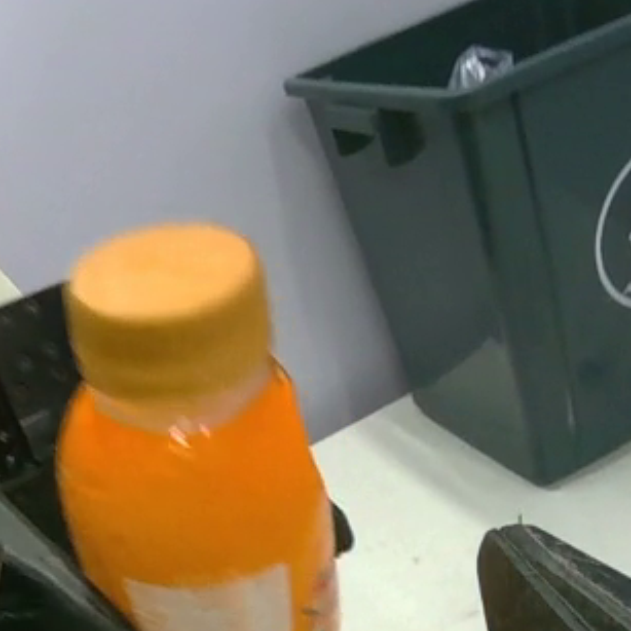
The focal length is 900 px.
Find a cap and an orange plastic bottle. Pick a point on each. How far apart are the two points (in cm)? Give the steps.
Cap: at (165, 288), depth ≈ 16.8 cm
Orange plastic bottle: at (196, 502), depth ≈ 18.0 cm
Offset across the image ≈ 4.1 cm
Depth offset = 18.0 - 16.8 = 1.2 cm
Straight-line distance = √(offset across the image² + depth offset²) = √(4.1² + 1.2²) = 4.3 cm
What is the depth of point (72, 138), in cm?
74.8
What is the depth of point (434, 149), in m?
0.61
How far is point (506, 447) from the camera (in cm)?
75.3
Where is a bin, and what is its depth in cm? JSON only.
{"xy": [558, 190], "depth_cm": 60.0}
